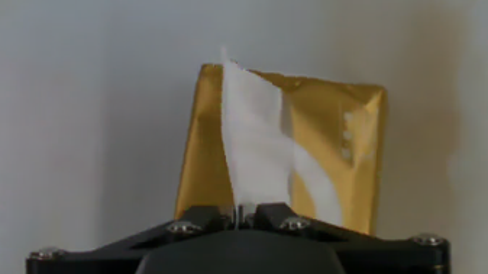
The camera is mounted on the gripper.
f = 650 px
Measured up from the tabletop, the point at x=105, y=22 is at 0.000 m.
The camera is 0.346 m above the tabletop.
